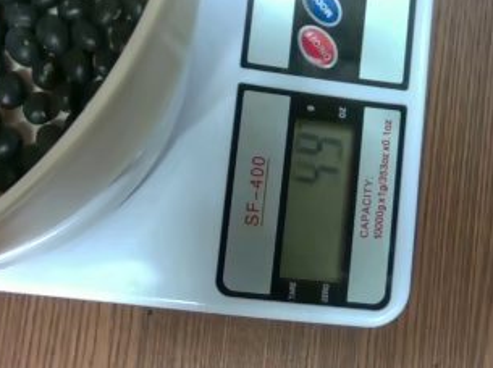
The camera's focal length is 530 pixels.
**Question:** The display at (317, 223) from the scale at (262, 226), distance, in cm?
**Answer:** 1.7 cm

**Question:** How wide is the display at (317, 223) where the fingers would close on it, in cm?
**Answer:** 2.0 cm

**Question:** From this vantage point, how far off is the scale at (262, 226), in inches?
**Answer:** 6.5 in

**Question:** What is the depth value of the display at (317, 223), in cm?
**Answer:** 16.7 cm

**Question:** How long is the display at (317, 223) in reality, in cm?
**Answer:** 5.1 cm

